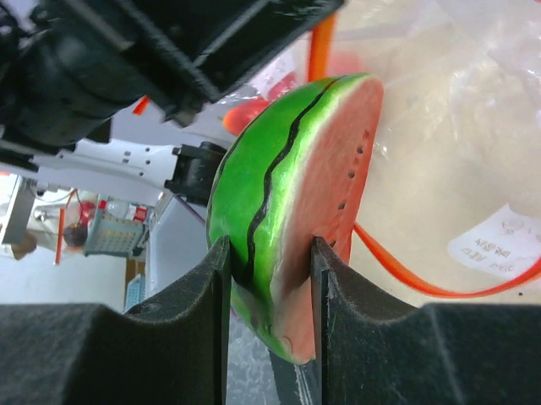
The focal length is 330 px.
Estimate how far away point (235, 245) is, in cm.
13.3
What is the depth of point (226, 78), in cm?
17.5
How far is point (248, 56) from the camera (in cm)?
17.0
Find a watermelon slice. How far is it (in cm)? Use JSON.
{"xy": [290, 180], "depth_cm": 12.6}
